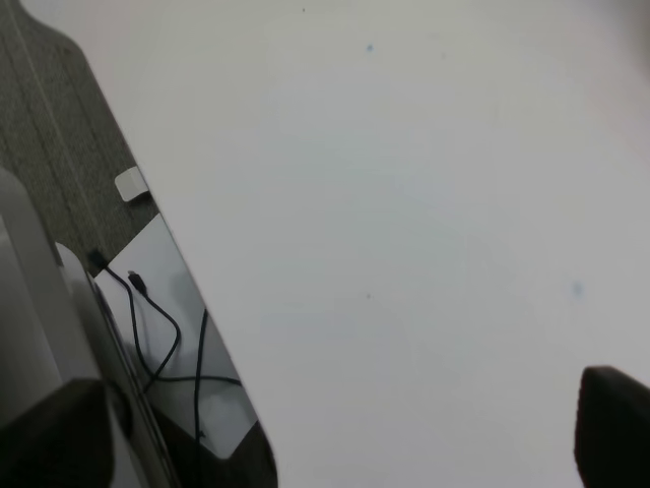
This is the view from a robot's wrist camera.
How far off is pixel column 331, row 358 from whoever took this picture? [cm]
35.8 centimetres
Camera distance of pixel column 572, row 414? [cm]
35.5 centimetres
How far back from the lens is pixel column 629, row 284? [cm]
39.4 centimetres
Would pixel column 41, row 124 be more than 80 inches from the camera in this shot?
no
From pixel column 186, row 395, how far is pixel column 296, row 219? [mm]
564 millimetres
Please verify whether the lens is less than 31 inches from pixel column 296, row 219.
yes
